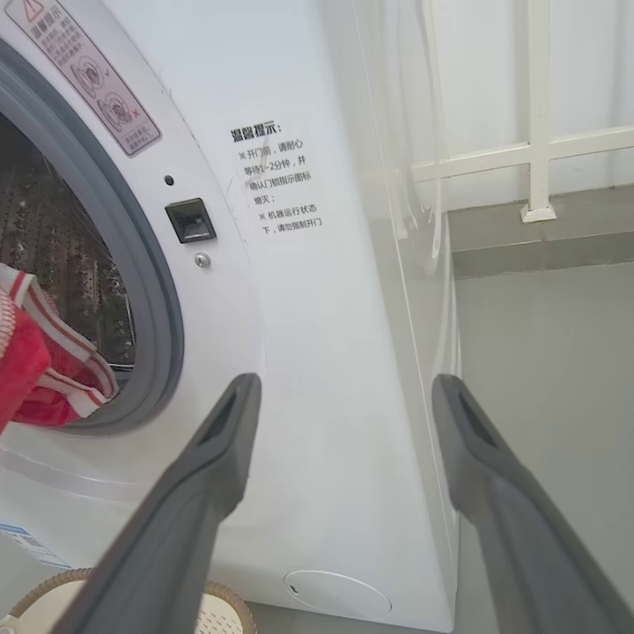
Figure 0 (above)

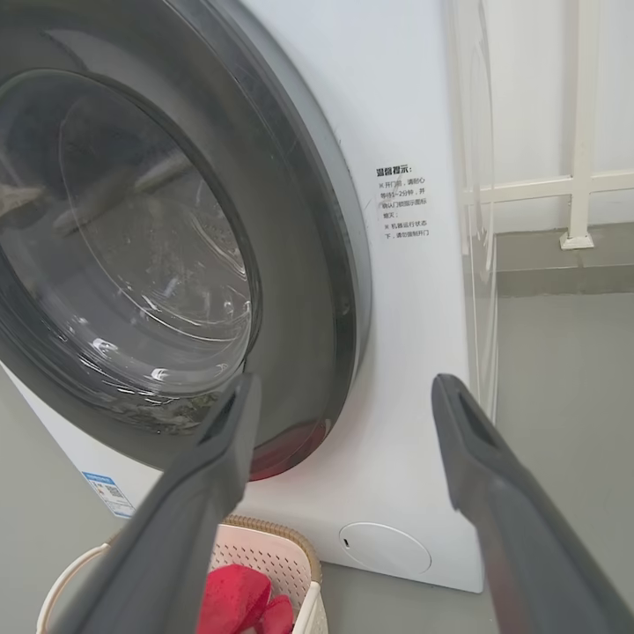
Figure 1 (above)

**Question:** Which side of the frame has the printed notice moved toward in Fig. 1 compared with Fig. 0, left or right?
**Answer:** Right.

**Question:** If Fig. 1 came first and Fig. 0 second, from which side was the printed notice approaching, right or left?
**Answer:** Right.

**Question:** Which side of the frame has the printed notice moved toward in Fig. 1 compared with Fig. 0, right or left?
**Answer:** Right.

